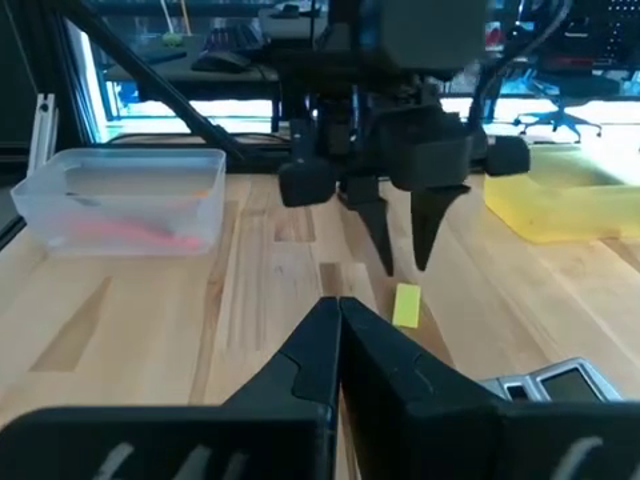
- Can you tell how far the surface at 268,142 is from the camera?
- 667 mm
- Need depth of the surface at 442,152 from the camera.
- 250 mm
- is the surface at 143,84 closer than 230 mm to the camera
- no
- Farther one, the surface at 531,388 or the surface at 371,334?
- the surface at 531,388
